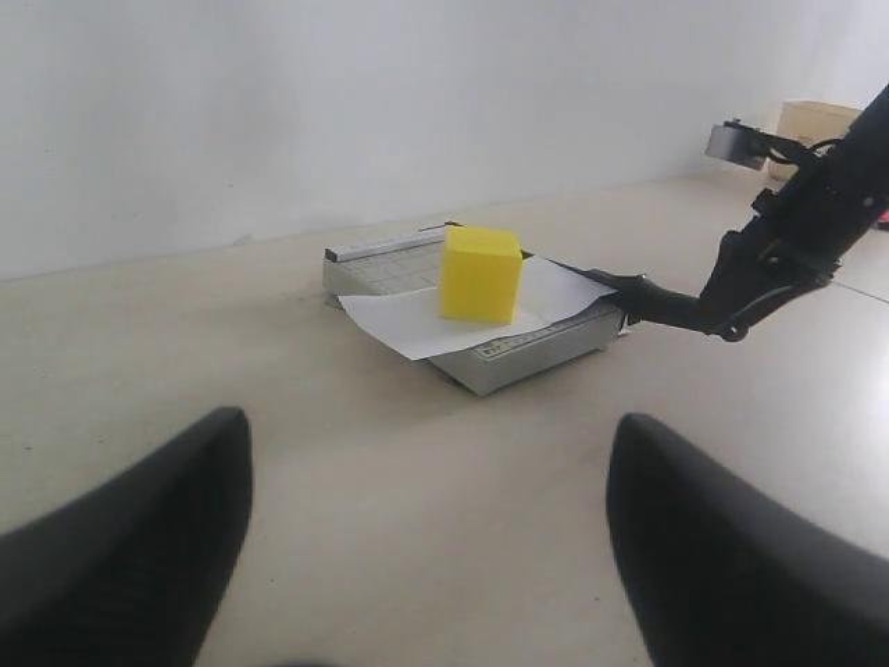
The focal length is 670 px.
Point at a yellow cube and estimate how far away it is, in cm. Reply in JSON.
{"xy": [482, 275], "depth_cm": 53.7}
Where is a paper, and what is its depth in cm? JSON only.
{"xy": [404, 313], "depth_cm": 55.2}
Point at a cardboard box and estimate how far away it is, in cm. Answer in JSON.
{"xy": [811, 120], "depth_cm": 129.9}
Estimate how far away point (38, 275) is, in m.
0.62
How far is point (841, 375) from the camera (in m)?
0.61
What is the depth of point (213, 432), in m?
0.10
